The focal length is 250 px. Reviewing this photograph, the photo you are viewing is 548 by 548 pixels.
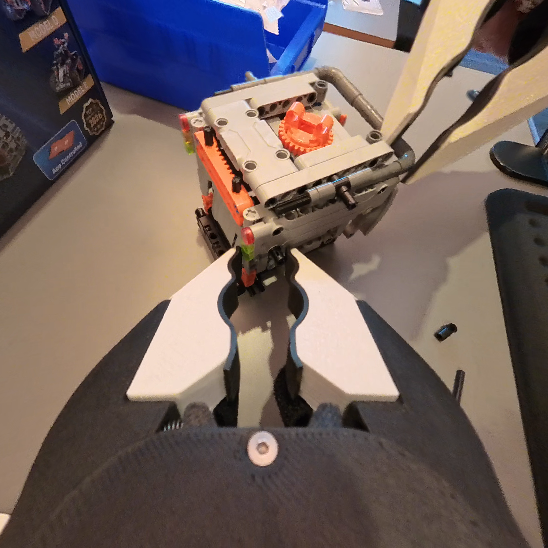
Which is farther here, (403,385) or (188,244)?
(188,244)

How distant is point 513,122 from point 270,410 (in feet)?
0.642

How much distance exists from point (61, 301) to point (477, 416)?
0.312 metres

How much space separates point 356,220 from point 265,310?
3.76 inches

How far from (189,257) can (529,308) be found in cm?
28.1

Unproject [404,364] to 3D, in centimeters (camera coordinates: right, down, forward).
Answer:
(3.6, 2.5, 7.1)

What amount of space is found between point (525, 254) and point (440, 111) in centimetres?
22.6

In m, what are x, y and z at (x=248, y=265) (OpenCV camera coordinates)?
(-0.015, -0.005, 0.141)

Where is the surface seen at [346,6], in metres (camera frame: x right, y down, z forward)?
(0.342, -1.290, 1.221)

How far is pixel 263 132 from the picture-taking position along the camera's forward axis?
0.121m

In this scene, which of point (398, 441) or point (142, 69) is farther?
point (142, 69)

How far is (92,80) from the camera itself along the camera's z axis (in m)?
0.217

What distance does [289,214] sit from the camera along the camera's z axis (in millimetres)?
120

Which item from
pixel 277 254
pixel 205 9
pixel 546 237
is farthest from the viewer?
pixel 546 237

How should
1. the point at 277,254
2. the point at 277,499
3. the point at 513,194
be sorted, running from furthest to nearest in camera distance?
the point at 513,194
the point at 277,254
the point at 277,499

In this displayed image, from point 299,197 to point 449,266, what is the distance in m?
0.197

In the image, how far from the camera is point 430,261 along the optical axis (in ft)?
0.775

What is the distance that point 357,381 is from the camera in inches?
2.61

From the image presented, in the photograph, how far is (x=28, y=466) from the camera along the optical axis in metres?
0.136

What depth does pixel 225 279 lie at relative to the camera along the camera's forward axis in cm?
10.4

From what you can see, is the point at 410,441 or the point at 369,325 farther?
the point at 369,325

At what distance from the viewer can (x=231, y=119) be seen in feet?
0.403

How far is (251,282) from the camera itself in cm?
16.3
